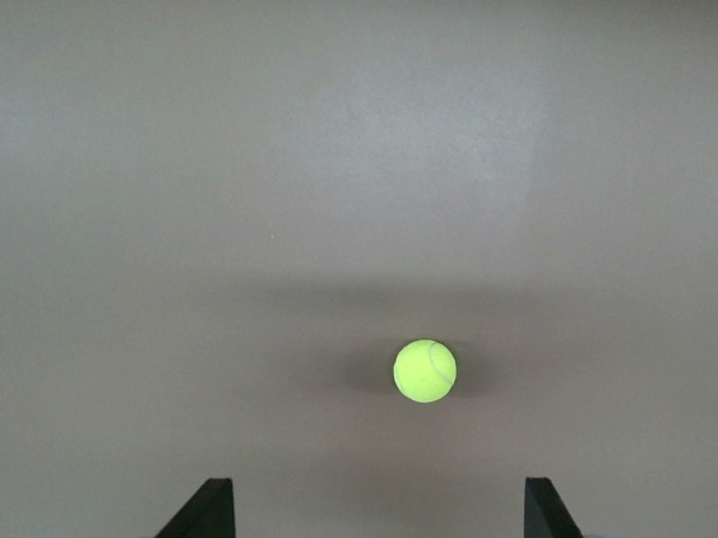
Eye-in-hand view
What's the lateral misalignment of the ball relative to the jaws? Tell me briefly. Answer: From here, 0.021 metres to the right.
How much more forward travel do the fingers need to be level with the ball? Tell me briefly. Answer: Approximately 0.307 metres.
